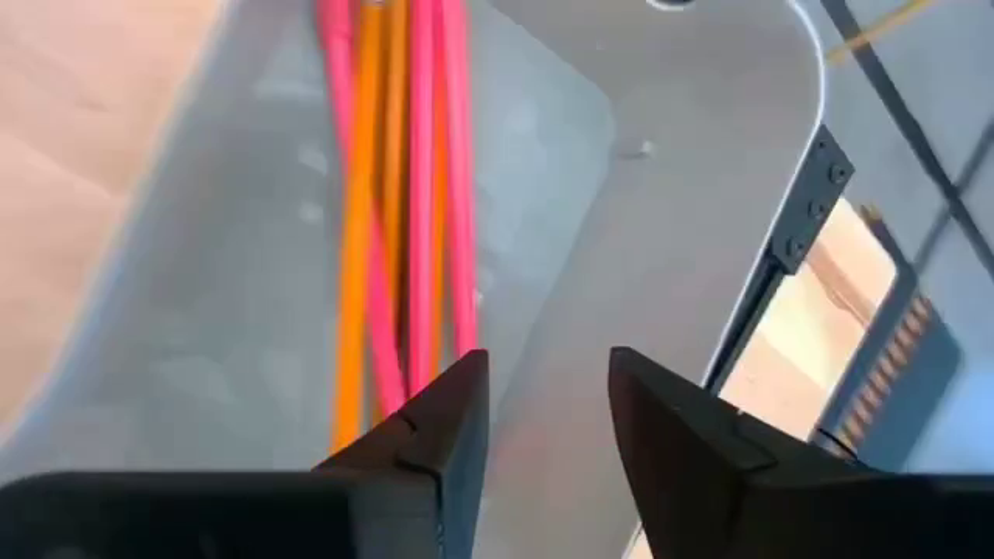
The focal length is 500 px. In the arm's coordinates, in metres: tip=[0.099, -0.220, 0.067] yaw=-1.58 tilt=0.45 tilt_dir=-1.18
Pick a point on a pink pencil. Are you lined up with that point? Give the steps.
Pink pencil: pixel (423, 311)
Going straight down, the gripper lands at: (447, 300)
Error right in the image ~ -0.010 m
Error up in the image ~ -0.002 m
Image right, in the arm's axes = (cos(yaw), sin(yaw)) = (cos(-1.58), sin(-1.58)) = (-0.009, -1.000)
Image up, in the arm's axes = (-sin(yaw), cos(yaw)) = (1.000, -0.009)
Move = error right * image right + error up * image up = -0.010 * (-0.009, -1.000) + (-0.002) * (1.000, -0.009) = (-0.002, 0.010) m
Target = tip + move = (0.099, -0.220) + (-0.002, 0.010) = (0.097, -0.210) m
Length of the move = sqrt((-0.002)**2 + 0.010**2) = 0.010 m
Lined up (within 0.02 m)? 0.010 < 0.02, so yes
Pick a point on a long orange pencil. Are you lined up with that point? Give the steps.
Long orange pencil: pixel (364, 106)
Going straight down, the gripper lands at: (447, 300)
Error right in the image ~ -0.026 m
Error up in the image ~ 0.062 m
Image right, in the arm's axes = (cos(yaw), sin(yaw)) = (cos(-1.58), sin(-1.58)) = (-0.009, -1.000)
Image up, in the arm's axes = (-sin(yaw), cos(yaw)) = (1.000, -0.009)
Move = error right * image right + error up * image up = -0.026 * (-0.009, -1.000) + 0.062 * (1.000, -0.009) = (0.062, 0.025) m
Target = tip + move = (0.099, -0.220) + (0.062, 0.025) = (0.161, -0.195) m
Length of the move = sqrt(0.062**2 + 0.025**2) = 0.067 m
Lined up (within 0.02 m)? 0.067 >= 0.02, so no
